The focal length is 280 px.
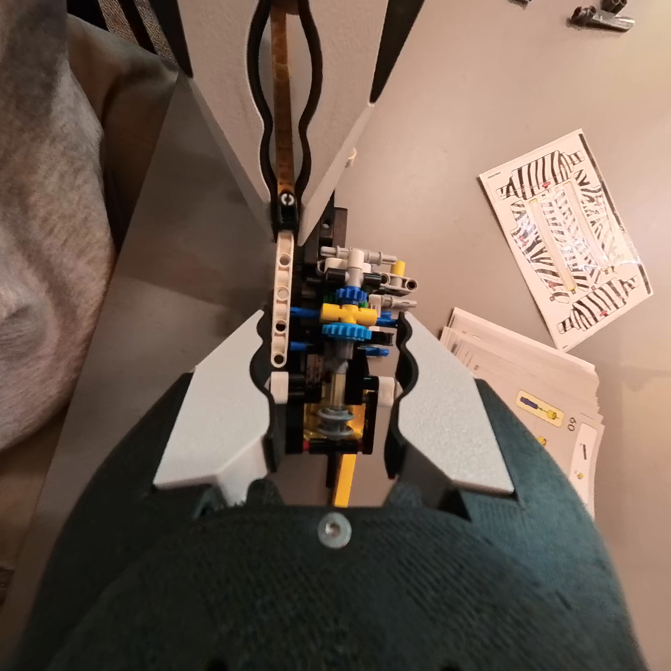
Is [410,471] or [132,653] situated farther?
[410,471]

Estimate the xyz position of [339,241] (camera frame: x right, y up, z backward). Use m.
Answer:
(0.002, 0.054, -0.160)

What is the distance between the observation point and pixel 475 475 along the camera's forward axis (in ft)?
0.205

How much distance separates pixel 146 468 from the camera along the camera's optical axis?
0.207 feet

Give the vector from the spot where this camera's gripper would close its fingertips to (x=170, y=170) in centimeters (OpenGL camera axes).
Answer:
(-9.6, 8.2, -1.1)

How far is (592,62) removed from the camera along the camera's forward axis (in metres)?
0.226

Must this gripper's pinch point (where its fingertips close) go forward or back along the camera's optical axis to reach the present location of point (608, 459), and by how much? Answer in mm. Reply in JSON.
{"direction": "forward", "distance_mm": 62}

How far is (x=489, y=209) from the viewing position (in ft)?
0.671

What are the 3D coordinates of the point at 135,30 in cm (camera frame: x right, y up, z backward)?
(-39.4, 59.9, -55.3)

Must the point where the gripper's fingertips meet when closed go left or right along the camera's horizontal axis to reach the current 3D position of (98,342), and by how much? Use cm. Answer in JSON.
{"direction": "left", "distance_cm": 12.9}

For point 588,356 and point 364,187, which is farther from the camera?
point 588,356

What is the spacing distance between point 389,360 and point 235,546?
0.147 metres

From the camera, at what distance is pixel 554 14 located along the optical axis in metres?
0.220

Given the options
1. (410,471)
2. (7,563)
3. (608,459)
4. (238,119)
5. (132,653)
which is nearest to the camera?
(132,653)

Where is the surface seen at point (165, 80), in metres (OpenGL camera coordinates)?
(-0.127, 0.189, -0.209)

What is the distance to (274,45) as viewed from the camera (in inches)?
4.96

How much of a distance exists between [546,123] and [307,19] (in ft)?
0.725

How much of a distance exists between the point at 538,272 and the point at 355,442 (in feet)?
0.616

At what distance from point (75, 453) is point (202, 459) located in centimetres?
13.9

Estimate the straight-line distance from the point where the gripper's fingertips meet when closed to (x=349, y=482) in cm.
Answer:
10.4

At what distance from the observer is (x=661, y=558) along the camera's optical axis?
221 mm

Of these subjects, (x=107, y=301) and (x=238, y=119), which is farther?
(x=107, y=301)

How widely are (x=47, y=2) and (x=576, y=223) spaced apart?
33.1 cm

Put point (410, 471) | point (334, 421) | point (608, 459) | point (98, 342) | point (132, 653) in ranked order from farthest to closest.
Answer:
point (608, 459) > point (98, 342) > point (334, 421) > point (410, 471) > point (132, 653)

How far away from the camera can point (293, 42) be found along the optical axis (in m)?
0.180

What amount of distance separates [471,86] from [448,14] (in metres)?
0.053

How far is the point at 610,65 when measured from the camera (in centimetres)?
22.9
